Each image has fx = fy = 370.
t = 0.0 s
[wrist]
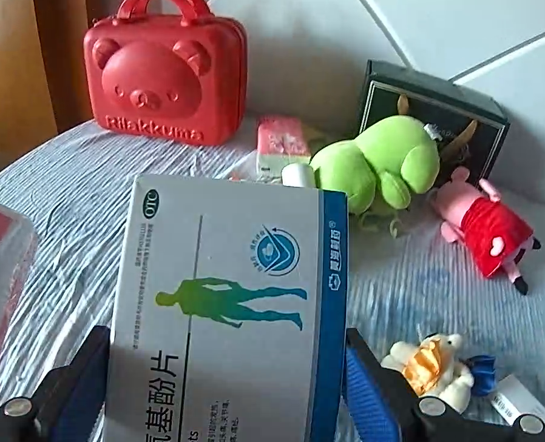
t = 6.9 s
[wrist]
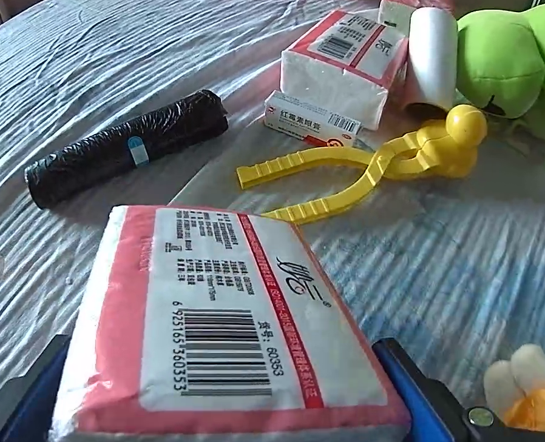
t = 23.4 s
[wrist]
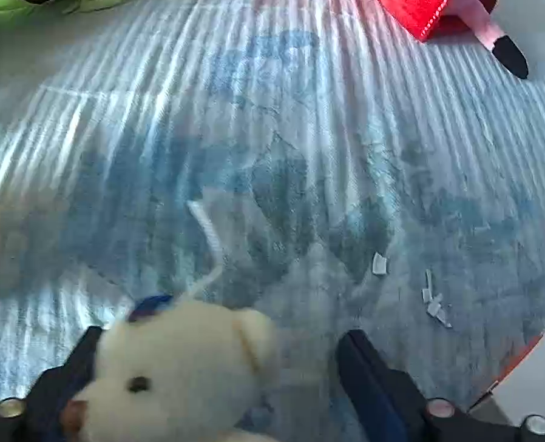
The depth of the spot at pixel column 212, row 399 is 84 mm.
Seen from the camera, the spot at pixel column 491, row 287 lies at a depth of 135 mm.
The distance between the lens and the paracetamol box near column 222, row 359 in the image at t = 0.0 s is 101 mm.
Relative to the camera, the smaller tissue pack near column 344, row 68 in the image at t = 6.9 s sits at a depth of 253 mm.
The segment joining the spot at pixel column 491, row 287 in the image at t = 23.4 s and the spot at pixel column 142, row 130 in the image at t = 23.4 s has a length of 166 mm.
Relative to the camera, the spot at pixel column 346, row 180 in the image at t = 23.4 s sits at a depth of 152 mm.
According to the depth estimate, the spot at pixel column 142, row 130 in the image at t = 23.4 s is 158 mm from the camera.
